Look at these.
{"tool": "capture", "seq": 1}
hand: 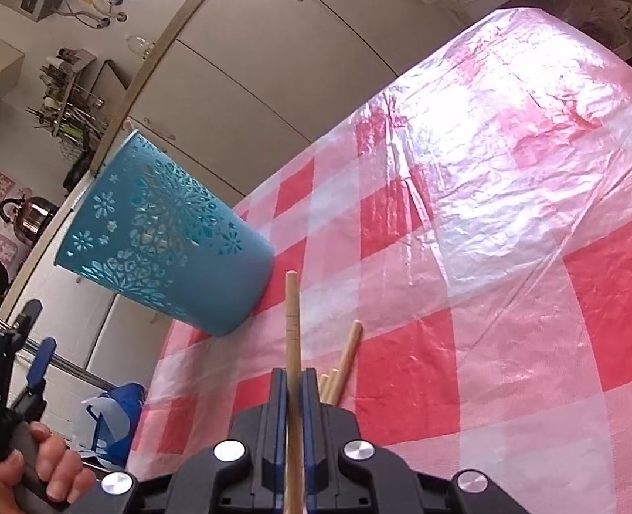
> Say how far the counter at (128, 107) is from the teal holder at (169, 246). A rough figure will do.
Somewhere around 1143mm.
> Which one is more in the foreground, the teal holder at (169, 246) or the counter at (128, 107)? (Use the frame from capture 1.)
The teal holder is nearer the lens.
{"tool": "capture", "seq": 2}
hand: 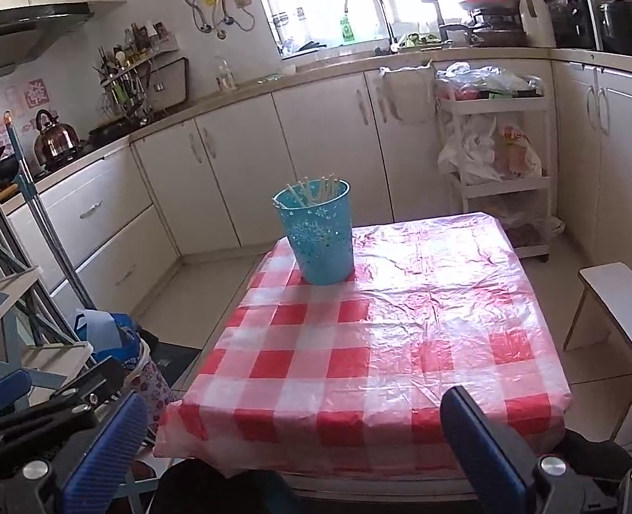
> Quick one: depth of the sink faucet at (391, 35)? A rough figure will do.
Looks like 1458mm.
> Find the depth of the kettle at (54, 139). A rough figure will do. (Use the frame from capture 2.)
The depth is 1323mm.
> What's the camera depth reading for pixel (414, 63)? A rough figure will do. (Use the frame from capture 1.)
Its depth is about 892mm.
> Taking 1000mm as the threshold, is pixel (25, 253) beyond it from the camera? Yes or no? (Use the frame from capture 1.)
Yes.
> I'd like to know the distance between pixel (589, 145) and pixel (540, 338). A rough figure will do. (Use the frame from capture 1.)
Somewhere around 98mm.
